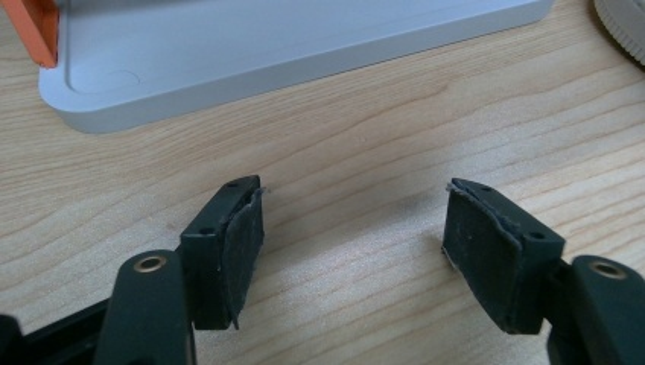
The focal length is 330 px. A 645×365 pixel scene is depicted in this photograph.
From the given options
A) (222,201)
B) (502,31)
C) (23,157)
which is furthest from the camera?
(502,31)

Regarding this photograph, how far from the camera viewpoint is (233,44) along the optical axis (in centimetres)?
14.5

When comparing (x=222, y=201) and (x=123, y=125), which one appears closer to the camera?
(x=222, y=201)

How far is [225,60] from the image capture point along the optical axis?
5.52 inches

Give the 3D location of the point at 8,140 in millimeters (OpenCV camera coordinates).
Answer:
(-122, -16, 127)

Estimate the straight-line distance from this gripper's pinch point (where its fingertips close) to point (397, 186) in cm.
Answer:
1.9

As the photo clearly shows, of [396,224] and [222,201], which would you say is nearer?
[222,201]

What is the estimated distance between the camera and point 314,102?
0.138 m

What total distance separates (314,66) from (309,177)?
52mm

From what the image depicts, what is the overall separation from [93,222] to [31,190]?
0.029 metres

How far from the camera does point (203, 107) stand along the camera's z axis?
5.33 inches

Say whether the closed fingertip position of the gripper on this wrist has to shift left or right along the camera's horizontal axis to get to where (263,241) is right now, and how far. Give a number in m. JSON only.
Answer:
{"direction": "left", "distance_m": 0.029}

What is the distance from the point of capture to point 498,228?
0.234 ft

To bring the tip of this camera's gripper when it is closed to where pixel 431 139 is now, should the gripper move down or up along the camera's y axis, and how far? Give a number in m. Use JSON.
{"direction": "up", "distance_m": 0.024}

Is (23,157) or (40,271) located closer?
(40,271)

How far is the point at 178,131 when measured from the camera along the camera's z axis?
0.130 m

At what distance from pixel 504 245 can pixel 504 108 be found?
0.291ft

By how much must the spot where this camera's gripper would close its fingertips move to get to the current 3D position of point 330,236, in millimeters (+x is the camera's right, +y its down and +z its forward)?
(-7, 10, -5)

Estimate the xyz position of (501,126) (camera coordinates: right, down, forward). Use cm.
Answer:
(7.1, -2.2, 13.2)

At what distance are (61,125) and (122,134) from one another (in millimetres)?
26

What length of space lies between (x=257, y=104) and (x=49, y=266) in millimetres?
90

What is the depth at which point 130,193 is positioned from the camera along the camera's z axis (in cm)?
11.6

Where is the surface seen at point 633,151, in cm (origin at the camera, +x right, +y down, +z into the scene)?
(12.0, -1.2, 12.6)

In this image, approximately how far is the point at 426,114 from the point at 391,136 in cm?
1.9

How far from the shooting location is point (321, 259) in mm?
104

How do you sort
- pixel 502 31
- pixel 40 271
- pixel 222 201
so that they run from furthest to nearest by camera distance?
1. pixel 502 31
2. pixel 40 271
3. pixel 222 201

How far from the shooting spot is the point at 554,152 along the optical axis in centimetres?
12.6
